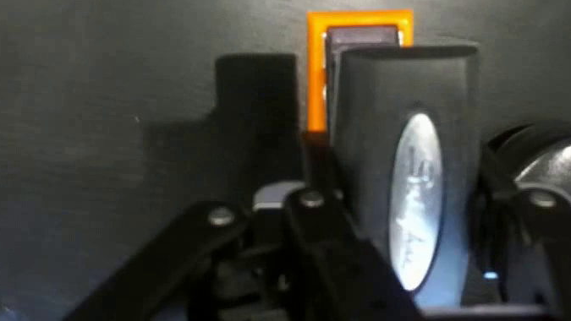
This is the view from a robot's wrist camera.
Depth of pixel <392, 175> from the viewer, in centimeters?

14.8 centimeters

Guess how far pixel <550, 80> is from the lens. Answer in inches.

12.1 inches

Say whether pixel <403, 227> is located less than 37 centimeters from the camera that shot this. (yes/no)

yes

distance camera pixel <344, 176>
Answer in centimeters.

15.3 centimeters

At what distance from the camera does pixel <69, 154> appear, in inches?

10.7 inches

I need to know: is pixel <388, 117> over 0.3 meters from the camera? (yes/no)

no

